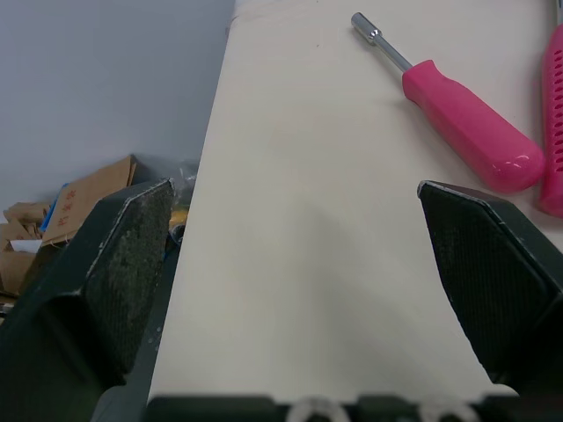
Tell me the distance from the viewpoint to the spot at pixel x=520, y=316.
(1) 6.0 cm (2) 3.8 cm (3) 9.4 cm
1
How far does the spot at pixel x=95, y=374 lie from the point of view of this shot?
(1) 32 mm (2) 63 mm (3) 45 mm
2
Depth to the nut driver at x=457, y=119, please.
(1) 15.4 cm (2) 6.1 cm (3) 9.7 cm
1
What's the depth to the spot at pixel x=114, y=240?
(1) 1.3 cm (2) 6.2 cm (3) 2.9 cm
2
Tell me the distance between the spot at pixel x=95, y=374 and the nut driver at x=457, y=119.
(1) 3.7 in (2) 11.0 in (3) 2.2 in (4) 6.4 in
4
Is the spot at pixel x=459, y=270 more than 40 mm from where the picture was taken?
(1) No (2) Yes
2
